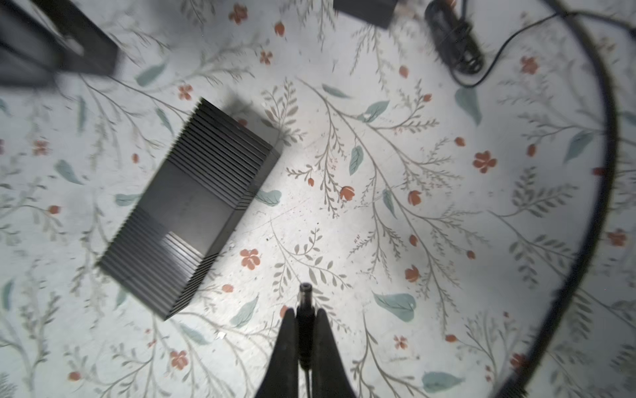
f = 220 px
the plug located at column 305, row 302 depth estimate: 92 mm.
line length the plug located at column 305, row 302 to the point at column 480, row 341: 165 mm.
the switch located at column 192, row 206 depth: 162 mm.
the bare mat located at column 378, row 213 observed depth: 179 mm.
